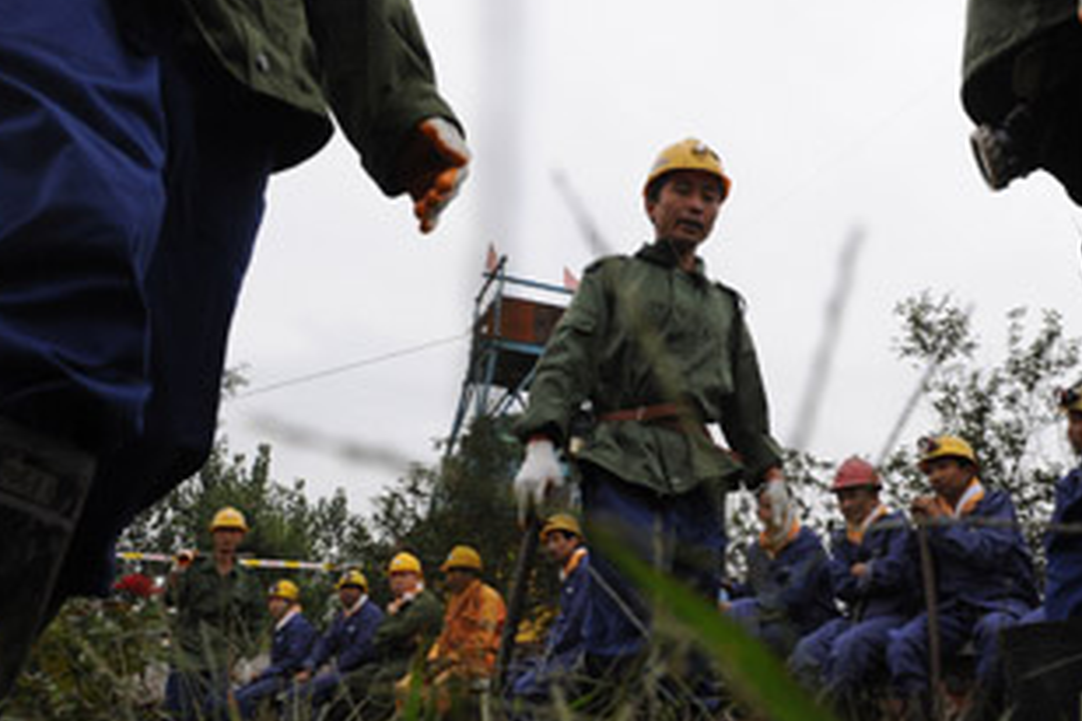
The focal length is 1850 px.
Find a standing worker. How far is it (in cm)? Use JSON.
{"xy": [656, 407], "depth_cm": 472.0}
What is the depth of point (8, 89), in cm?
245.2
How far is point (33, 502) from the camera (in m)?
2.391
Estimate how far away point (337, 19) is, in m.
3.085
